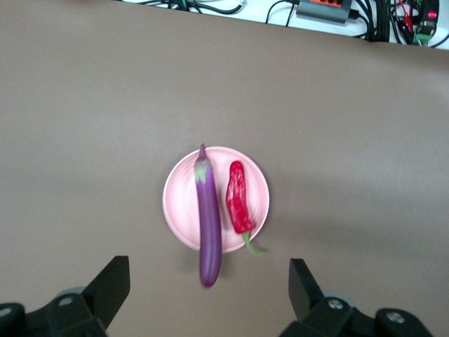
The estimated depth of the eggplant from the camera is 48 centimetres.
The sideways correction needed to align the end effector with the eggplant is 2 centimetres to the left.
